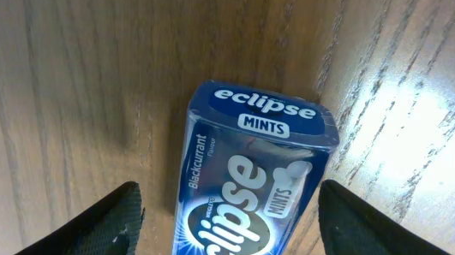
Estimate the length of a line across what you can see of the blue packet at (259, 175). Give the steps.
Actual span ≈ 3.8 cm
Edge pixels: (180, 166), (318, 183)
Apparent span = √((318 − 180)² + (183 − 166)²) = 139 px
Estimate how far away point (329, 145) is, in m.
0.068
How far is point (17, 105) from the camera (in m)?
0.109
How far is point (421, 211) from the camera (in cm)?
9.8
